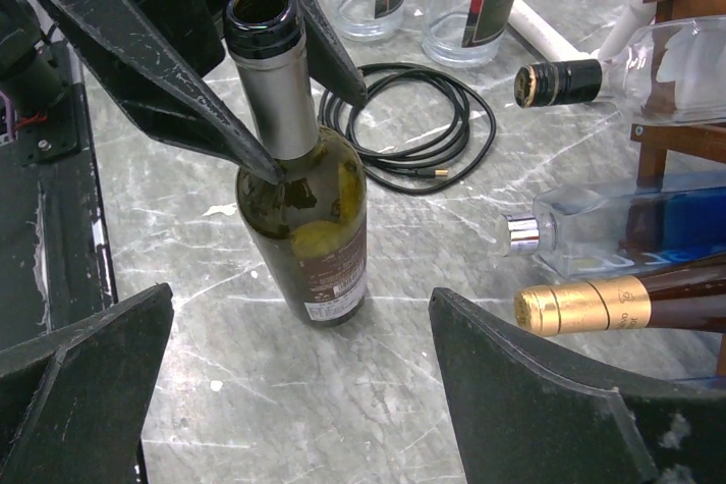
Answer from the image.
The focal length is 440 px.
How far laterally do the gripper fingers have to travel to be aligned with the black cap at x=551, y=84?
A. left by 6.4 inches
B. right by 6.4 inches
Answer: B
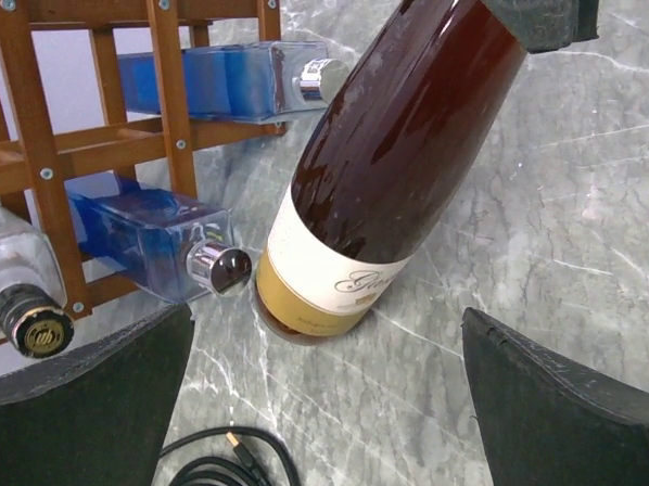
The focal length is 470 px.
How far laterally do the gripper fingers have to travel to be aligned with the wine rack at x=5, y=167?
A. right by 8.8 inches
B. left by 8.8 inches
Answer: B
